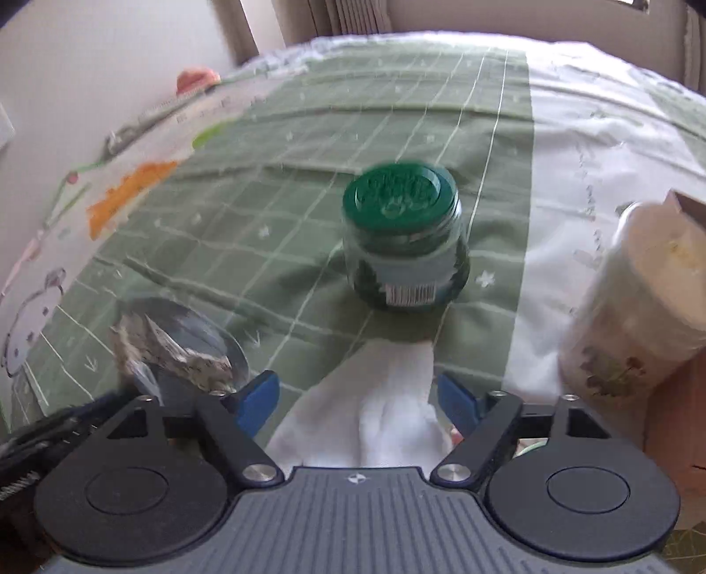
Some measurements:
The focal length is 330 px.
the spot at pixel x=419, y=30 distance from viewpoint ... 141 centimetres.
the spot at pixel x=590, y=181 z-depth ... 27 centimetres.
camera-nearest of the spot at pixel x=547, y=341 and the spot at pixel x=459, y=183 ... The spot at pixel x=547, y=341.
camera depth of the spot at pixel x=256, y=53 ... 116 centimetres.
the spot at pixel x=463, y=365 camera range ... 19 centimetres.
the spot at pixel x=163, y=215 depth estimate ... 37 centimetres.
